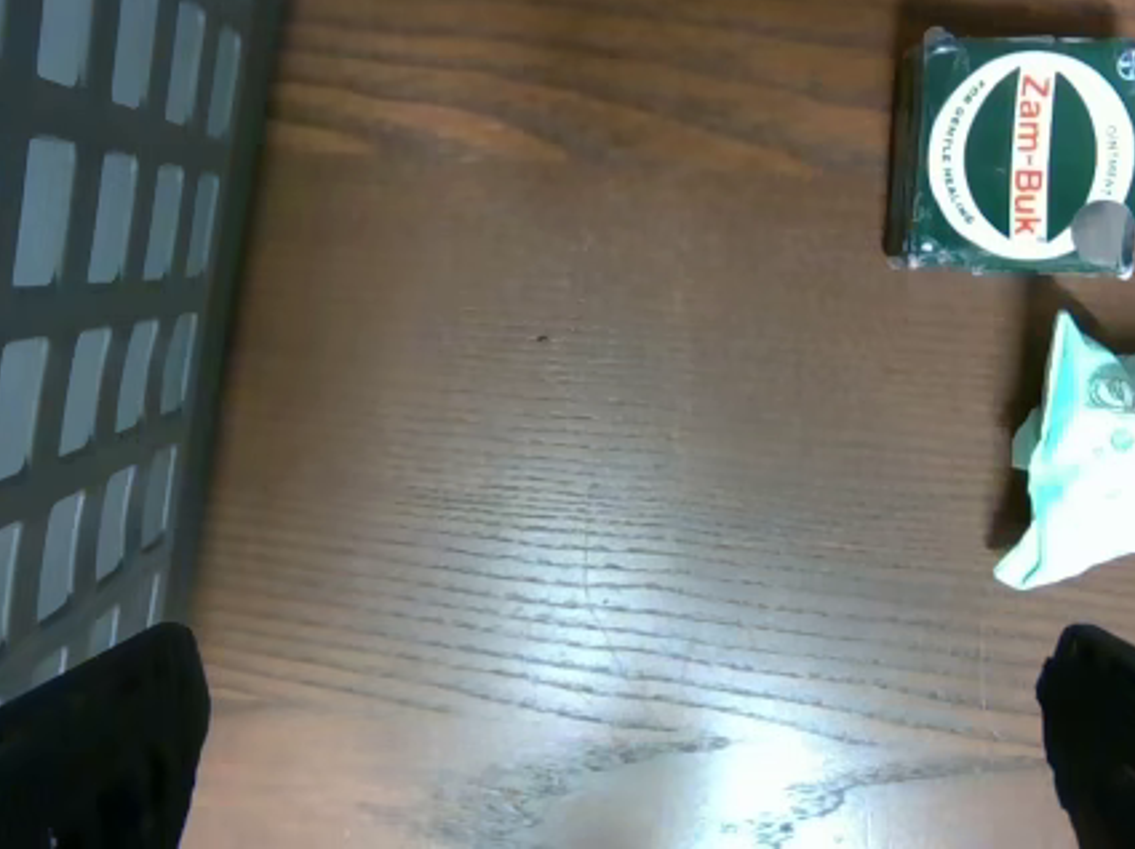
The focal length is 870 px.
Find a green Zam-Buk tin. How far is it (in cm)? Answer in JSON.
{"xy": [1021, 118], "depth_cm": 23.1}
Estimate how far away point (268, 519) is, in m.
0.283
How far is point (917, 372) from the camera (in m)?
0.265
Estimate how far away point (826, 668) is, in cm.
27.7
